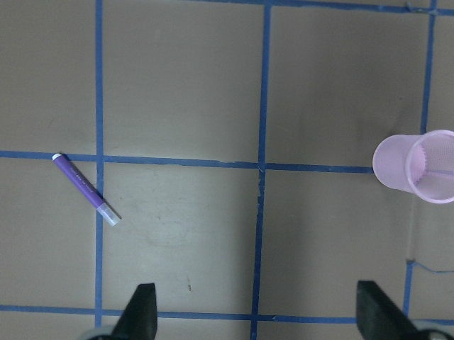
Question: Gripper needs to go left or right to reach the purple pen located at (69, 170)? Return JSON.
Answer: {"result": "left"}

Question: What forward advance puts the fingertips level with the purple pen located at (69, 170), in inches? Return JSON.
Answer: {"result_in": 12.7}

